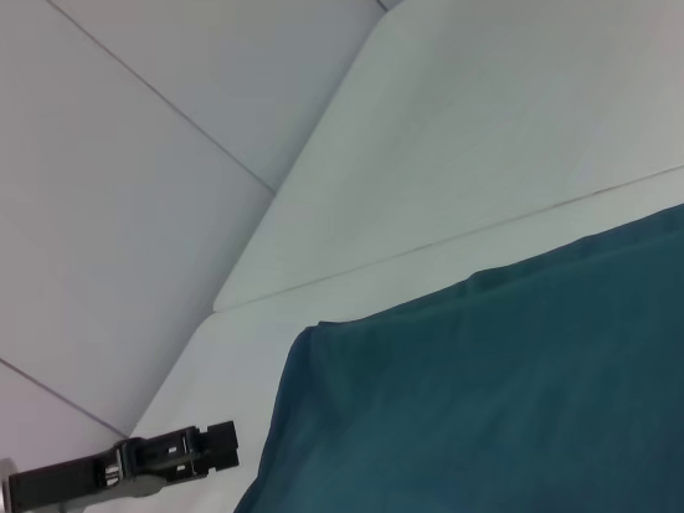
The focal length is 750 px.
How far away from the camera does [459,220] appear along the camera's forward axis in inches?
23.56

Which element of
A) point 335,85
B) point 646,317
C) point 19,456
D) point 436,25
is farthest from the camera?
point 335,85

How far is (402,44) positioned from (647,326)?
732mm

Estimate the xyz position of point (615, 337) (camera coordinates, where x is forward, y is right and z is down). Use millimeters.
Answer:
(393, 143, 42)

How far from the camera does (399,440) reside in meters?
0.481

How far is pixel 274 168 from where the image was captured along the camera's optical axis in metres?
1.067

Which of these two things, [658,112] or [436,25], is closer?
[658,112]

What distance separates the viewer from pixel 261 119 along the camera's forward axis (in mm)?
1062

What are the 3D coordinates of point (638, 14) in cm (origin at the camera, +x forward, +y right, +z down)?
(58.3, 23.1, -18.9)

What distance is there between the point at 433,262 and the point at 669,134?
0.650ft

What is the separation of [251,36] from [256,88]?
2.91 inches

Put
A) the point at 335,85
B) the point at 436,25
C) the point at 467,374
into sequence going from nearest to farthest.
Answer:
the point at 467,374
the point at 436,25
the point at 335,85

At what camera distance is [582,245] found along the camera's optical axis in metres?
0.459

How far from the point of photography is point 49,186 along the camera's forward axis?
892 millimetres

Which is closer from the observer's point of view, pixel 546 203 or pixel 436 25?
pixel 546 203

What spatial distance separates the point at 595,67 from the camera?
1.913 ft

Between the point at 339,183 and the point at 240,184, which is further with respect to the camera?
the point at 240,184

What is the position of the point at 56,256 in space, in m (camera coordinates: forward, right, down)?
(0.891, -0.332, 0.000)

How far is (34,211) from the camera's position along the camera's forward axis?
881mm

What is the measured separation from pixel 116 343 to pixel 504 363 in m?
0.602

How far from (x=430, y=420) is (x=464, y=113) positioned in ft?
1.162

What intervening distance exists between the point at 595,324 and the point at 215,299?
65.9 centimetres

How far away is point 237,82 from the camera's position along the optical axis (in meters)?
1.046
